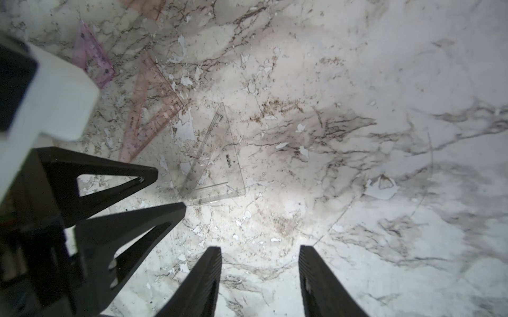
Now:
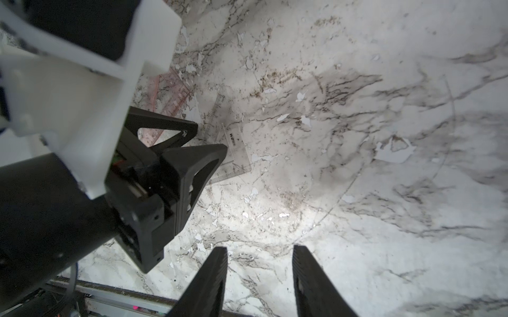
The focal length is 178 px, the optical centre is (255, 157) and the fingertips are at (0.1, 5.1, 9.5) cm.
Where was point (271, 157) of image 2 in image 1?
[266, 183]
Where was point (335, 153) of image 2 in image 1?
[329, 185]
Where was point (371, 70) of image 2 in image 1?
[368, 113]
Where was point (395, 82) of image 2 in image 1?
[387, 127]
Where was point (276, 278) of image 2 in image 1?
[263, 301]
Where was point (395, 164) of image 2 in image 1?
[382, 200]
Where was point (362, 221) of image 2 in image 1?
[349, 249]
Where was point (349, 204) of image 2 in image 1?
[338, 233]
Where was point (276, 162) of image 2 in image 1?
[271, 188]
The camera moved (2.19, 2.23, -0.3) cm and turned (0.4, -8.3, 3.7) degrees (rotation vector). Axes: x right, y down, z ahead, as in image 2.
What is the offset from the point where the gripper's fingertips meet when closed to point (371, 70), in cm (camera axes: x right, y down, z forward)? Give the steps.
Match in image 1: (368, 113)
Lens distortion: small
With the camera's turn undone = (368, 113) rotated by (-0.4, 8.3, -3.7) degrees = (404, 101)
Shift in x = 404 - 371 = 33 px
Pixels from centre = 404 - 255 = 149 px
Depth = (focal length * move right - pixels from centre * move ahead) / shift = (178 * 2.19 - 149 * (-0.3)) / 33 = (389.82 - (-44.7)) / 33 = 434.52 / 33 = 13.2 cm
Right of the camera ~ 8.7 cm
Down from the camera ~ -6.1 cm
From the fingertips = (right, down, depth) - fingertips = (8.7, -6.1, 13.2) - (0.1, 5.1, 9.5) = (8.6, -11.2, 3.7) cm
Would closing now pinch that exact spot? no
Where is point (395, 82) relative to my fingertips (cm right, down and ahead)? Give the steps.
Match in image 1: (387, 127)
Lens distortion: small
With the camera's turn undone = (387, 127) rotated by (-0.4, 8.3, -3.7) degrees = (429, 114)
Shift in x = 429 - 395 = 34 px
Pixels from centre = 429 - 255 = 174 px
Depth = (focal length * move right - pixels from centre * move ahead) / shift = (178 * 2.19 - 174 * (-0.3)) / 34 = (389.82 - (-52.2)) / 34 = 442.02 / 34 = 13.0 cm
Right of the camera ~ 10.2 cm
Down from the camera ~ -5.2 cm
From the fingertips = (right, down, depth) - fingertips = (10.2, -5.2, 13.0) - (0.1, 5.1, 9.5) = (10.1, -10.3, 3.5) cm
Would closing now pinch that exact spot? no
